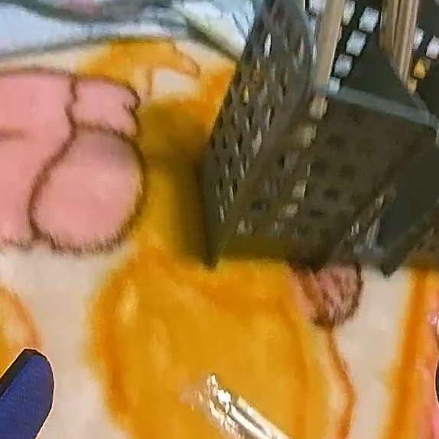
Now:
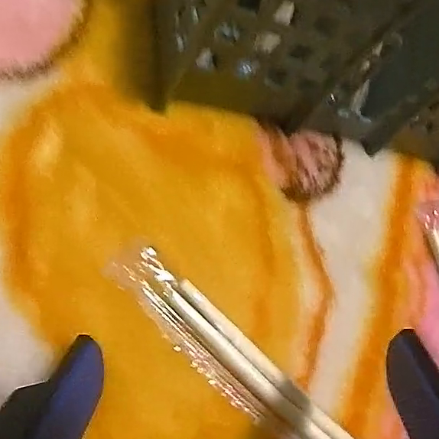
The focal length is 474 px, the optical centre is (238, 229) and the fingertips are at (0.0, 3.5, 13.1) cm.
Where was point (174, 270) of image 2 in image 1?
[231, 391]
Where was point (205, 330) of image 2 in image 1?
[256, 434]
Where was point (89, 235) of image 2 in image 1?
[166, 370]
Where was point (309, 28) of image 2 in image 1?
[319, 197]
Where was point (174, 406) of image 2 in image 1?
out of view
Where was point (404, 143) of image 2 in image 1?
[417, 259]
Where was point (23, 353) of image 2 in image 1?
out of view
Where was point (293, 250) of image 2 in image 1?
[322, 367]
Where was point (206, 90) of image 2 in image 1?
[247, 246]
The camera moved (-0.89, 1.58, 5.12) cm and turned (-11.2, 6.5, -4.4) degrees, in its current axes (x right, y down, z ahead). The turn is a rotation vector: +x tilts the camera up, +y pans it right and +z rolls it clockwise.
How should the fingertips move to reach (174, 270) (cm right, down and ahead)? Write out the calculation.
Match in image 1: (231, 391)
Lens distortion: too large to triangulate
Estimated depth ≈ 14.4 cm
Right of the camera = (x - centre x) · depth / focal length = (174 - 238) · 14.4 / 474 = -1.9 cm
Down from the camera = (y - centre y) · depth / focal length = (270 - 229) · 14.4 / 474 = 1.2 cm
Offset = (right, down, depth) - fingertips = (-1.9, 1.2, 14.4) - (0.0, 3.5, 13.1) = (-1.9, -2.3, 1.3) cm
Between the fingers? no
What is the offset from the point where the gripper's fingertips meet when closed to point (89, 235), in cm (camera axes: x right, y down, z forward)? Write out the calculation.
Match in image 1: (166, 370)
Lens distortion: too large to triangulate
Estimated depth ≈ 13.4 cm
Right of the camera = (x - centre x) · depth / focal length = (89 - 238) · 13.4 / 474 = -4.2 cm
Down from the camera = (y - centre y) · depth / focal length = (235 - 229) · 13.4 / 474 = 0.2 cm
Offset = (right, down, depth) - fingertips = (-4.2, 0.2, 13.4) - (0.0, 3.5, 13.1) = (-4.2, -3.3, 0.3) cm
Between the fingers? no
